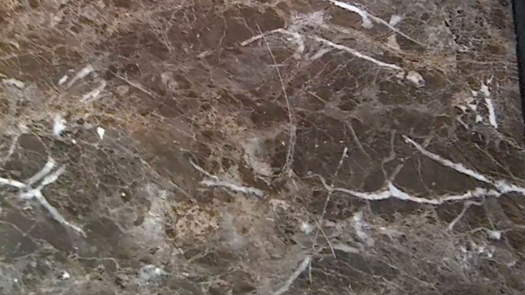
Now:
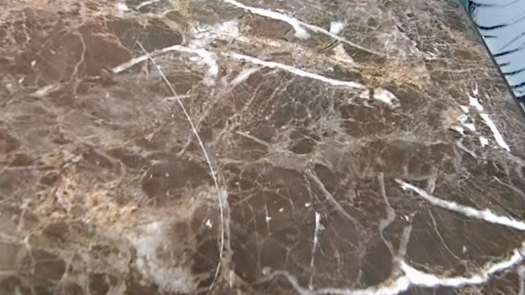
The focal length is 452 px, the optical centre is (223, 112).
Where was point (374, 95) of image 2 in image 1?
[407, 76]
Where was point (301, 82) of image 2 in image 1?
[357, 61]
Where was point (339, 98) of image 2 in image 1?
[381, 76]
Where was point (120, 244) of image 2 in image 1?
[237, 145]
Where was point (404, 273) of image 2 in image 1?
[389, 189]
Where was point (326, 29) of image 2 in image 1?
[387, 21]
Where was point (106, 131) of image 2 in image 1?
[234, 82]
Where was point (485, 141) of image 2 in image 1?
[480, 118]
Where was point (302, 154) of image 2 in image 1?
[345, 111]
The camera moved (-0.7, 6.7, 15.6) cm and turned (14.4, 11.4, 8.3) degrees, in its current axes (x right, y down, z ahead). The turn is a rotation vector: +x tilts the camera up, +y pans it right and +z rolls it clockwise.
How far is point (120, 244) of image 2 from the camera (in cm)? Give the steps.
In image 1: (237, 145)
Lens distortion: small, but non-square pixels can throw off triangulation
Estimated depth ~ 17.8 cm
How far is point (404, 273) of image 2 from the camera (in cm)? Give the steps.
In image 1: (389, 189)
Lens distortion: small, but non-square pixels can throw off triangulation
Estimated depth ~ 20.6 cm
